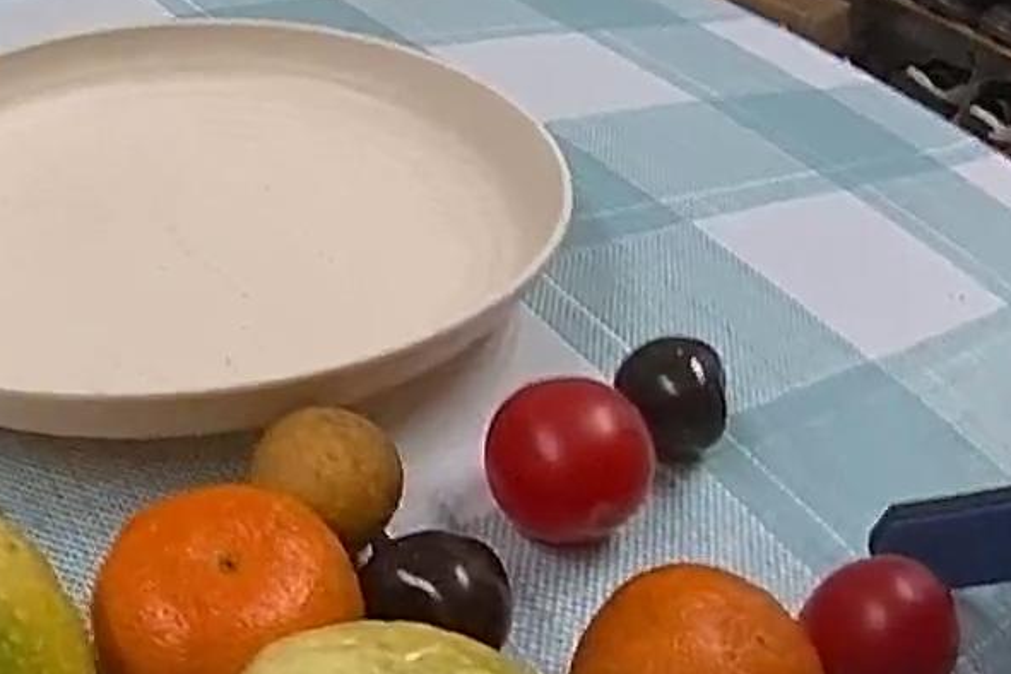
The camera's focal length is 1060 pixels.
[request] Reply with right or left: which side of the tan fruit at (322,454) is the red cherry tomato at (570,461) on in the image?
[reply] Right
[request] Which way must the red cherry tomato at (570,461) move to reach the cream plate at (151,230), left or right?
[reply] Left
[request] Image-space vertical direction needed to move the tan fruit at (322,454) onto the cream plate at (151,230): up or down?
[reply] Up
[request] Would the gripper, opening to 20 millimeters, be wide enough for the red cherry tomato at (570,461)?
[reply] No
